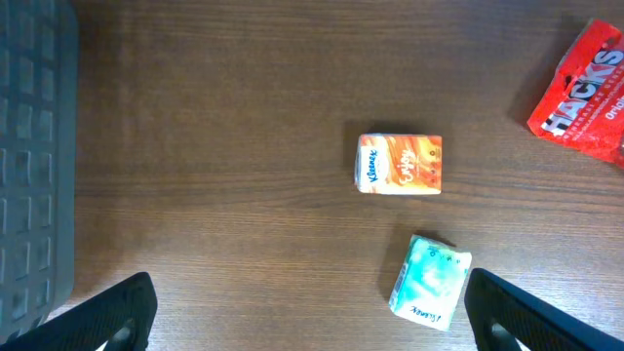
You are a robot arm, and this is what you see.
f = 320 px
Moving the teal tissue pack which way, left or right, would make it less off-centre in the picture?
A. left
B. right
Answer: A
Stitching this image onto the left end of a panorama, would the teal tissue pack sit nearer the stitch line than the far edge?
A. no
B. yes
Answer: B
